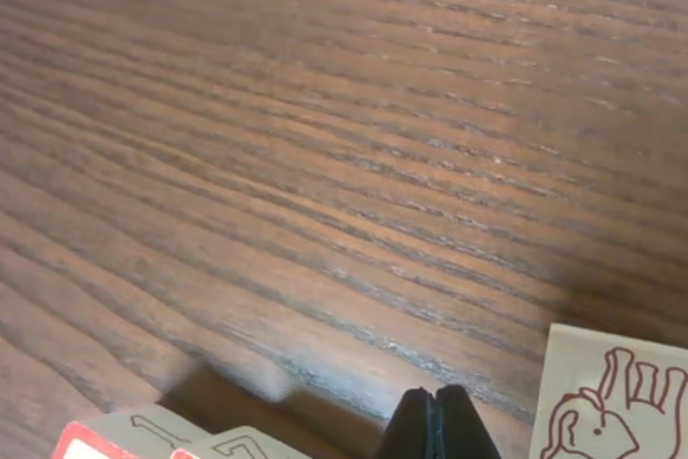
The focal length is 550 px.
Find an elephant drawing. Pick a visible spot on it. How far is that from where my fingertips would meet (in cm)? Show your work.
Where the fingertips would meet: pixel (425, 430), depth ≈ 9.5 cm
Elephant drawing: pixel (616, 422), depth ≈ 10.4 cm
Ahead = object depth - fingertip depth = 10.4 - 9.5 = 0.9 cm
Right of the fingertips ≈ 3.7 cm
Down from the fingertips ≈ 0.2 cm
Distance = √(ahead² + right² + down²) = √(0.9² + 3.7² + 0.2²) = 3.8 cm
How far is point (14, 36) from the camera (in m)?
0.197
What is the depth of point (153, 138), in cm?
17.6
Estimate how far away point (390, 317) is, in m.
0.148
